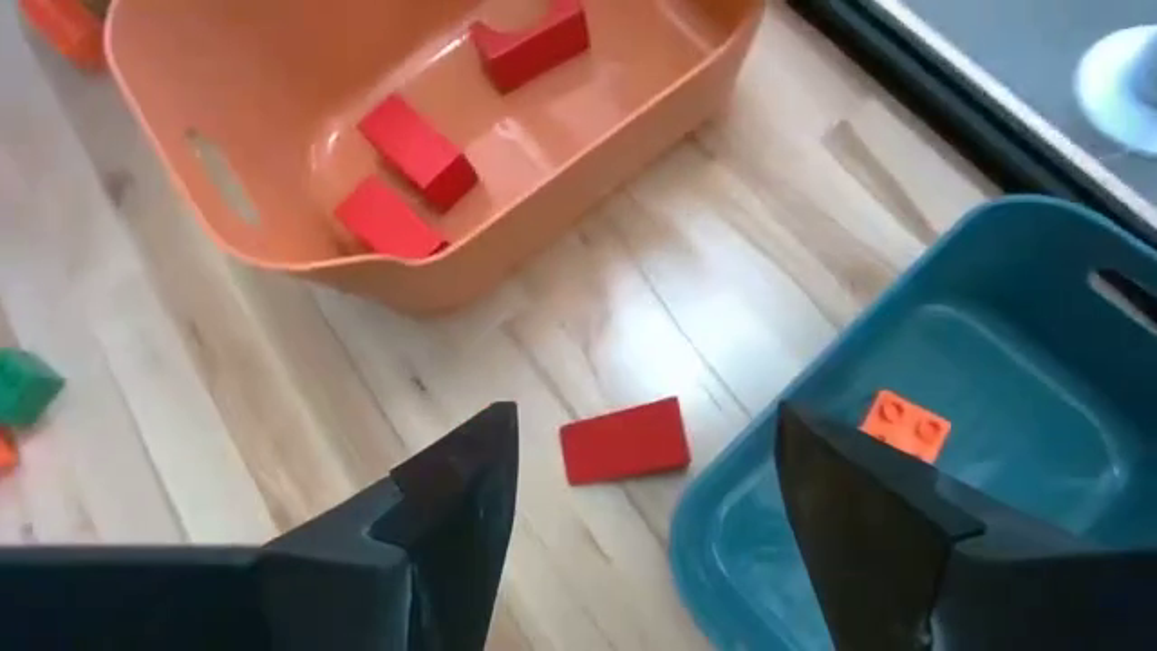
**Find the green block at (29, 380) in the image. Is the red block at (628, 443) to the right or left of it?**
Right

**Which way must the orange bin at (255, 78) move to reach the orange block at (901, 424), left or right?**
Right

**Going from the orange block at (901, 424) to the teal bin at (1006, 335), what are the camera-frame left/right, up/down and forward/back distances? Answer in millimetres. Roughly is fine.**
63 millimetres right; 37 millimetres up; 25 millimetres forward

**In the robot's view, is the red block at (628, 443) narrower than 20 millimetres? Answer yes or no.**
No

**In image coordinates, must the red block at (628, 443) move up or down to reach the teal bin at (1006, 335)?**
Up

